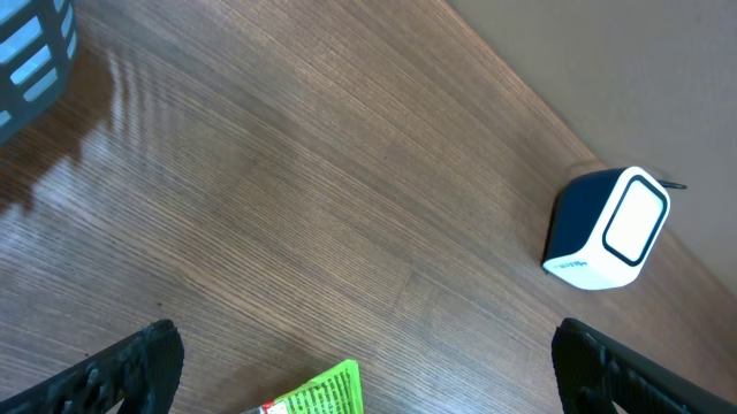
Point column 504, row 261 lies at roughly 0.39 m from the camera.
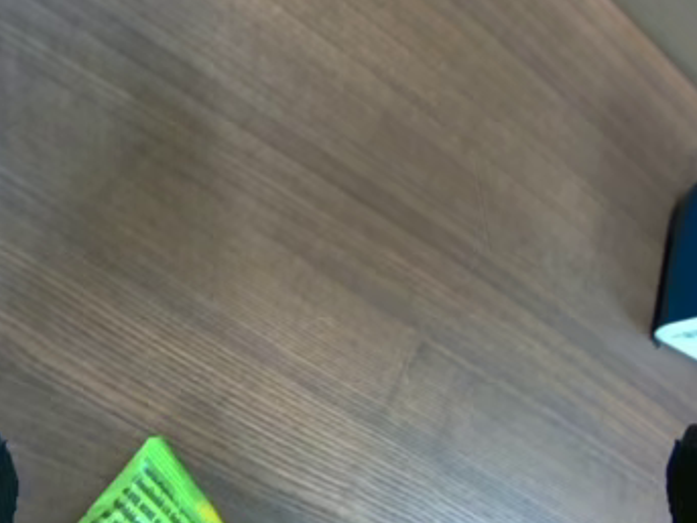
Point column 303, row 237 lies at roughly 0.31 m from the camera.
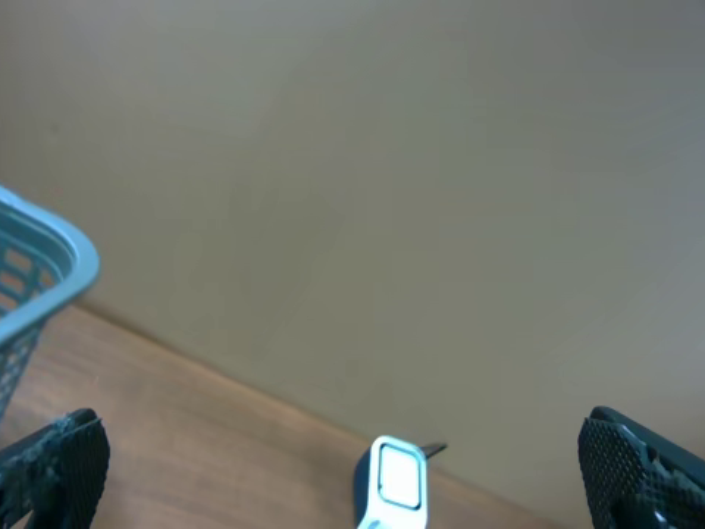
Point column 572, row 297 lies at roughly 0.66 m from the camera.
